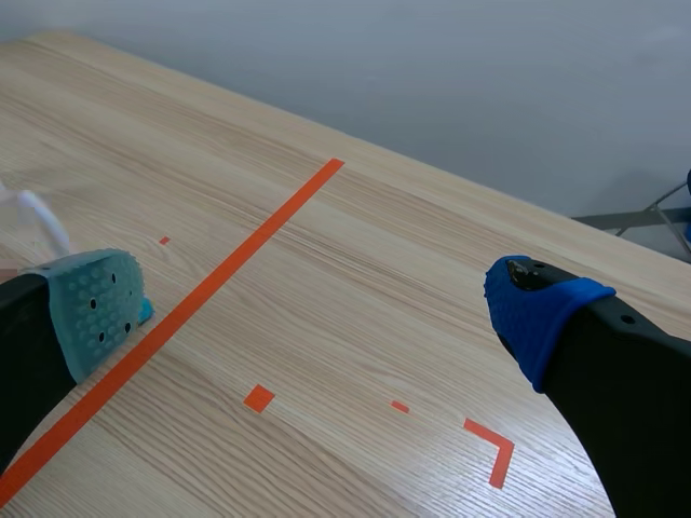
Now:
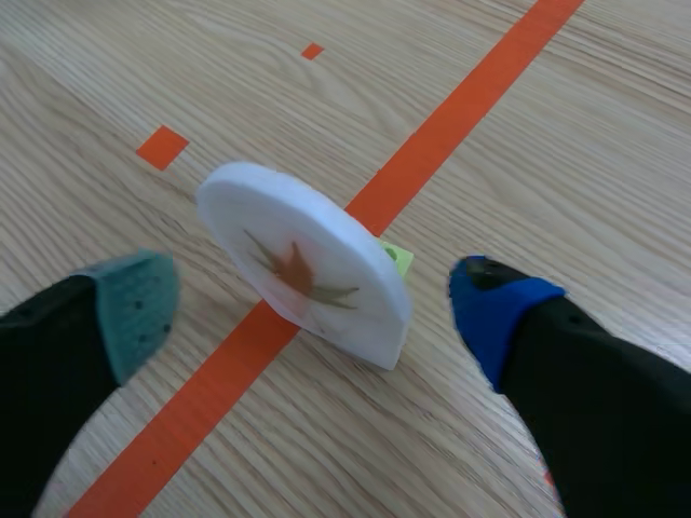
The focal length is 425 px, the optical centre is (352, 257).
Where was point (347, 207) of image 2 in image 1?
[174, 309]
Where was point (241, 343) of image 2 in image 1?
[121, 369]
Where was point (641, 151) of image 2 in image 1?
[303, 278]
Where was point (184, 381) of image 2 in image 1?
[92, 387]
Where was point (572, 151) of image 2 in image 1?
[275, 280]
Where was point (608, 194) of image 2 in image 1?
[286, 296]
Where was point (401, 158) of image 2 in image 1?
[200, 287]
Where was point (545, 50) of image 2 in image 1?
[271, 237]
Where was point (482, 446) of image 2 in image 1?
[221, 395]
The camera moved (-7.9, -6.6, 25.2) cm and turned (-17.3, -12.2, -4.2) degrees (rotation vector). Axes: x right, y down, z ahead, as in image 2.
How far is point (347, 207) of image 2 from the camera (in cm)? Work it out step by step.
Match in image 1: (174, 309)
Lens distortion: small
With the camera's turn undone = (174, 309) rotated by (17.3, 12.2, 4.2) degrees = (273, 171)
Shift in x = 273 - 347 = -74 px
Pixels from centre = 273 - 352 = -79 px
Depth = (focal length × move right - pixels from centre × move ahead) / shift = (425 × (-7.9) - (-79) × 25.2) / (-74) = (-3357.5 - (-1990.8)) / (-74) = -1366.7 / (-74) = 18.5 cm
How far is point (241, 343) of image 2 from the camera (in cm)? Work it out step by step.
Match in image 1: (121, 369)
Lens distortion: small
With the camera's turn undone = (121, 369) rotated by (17.3, 12.2, 4.2) degrees = (230, 222)
Shift in y = 222 - 343 = -121 px
Pixels from centre = 222 - 257 = -35 px
Depth = (focal length × move down - pixels from centre × move ahead) / shift = (425 × (-6.6) - (-35) × 25.2) / (-121) = (-2805 - (-882)) / (-121) = -1923 / (-121) = 15.9 cm
